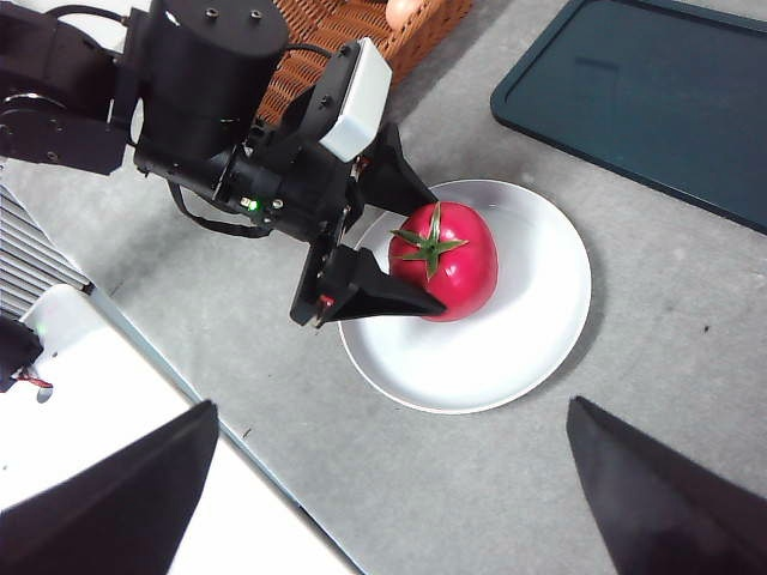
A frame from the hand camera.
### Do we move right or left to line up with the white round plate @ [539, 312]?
Right.

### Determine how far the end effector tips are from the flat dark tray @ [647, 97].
15.6 inches.

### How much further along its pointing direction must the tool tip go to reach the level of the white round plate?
9.5 inches.

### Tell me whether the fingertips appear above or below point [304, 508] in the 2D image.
Above.

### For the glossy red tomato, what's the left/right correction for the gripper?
1.7 inches to the right.

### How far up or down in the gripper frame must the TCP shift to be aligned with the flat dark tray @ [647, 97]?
2.2 inches up.

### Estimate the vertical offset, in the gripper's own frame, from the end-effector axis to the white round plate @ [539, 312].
3.2 inches down.

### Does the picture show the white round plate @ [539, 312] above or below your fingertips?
Above.

